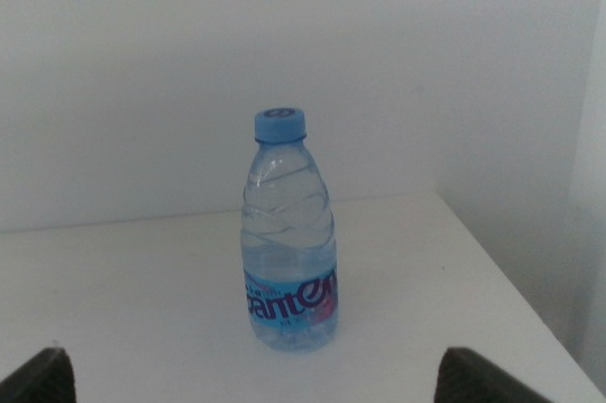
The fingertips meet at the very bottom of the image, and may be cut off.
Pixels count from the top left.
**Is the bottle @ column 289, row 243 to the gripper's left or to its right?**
right

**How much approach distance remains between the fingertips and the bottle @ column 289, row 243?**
approximately 24.8 cm

